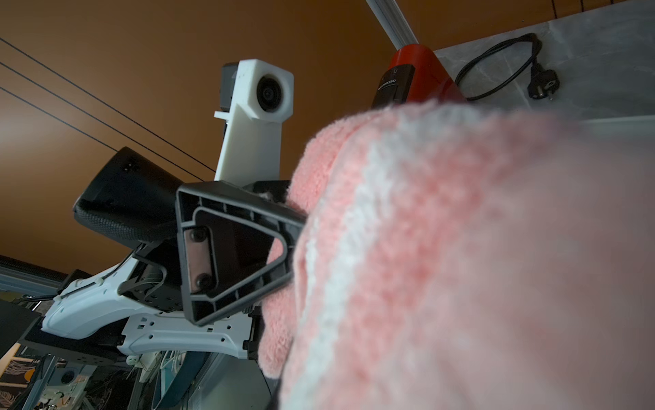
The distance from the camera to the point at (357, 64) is 692 mm.
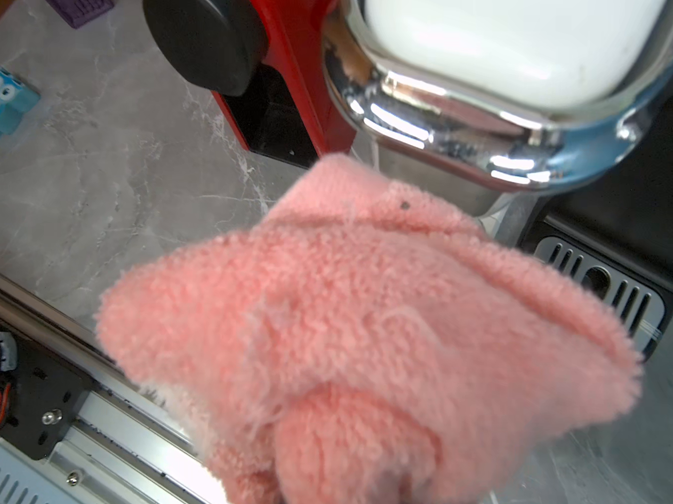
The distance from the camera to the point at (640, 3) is 82 mm.
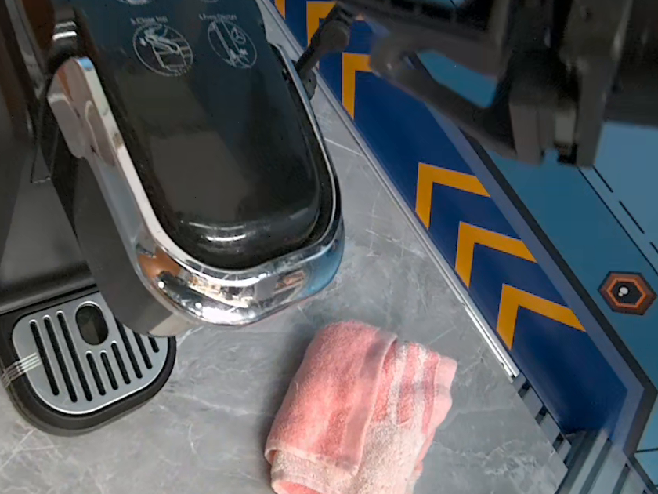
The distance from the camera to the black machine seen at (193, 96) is 181 mm.
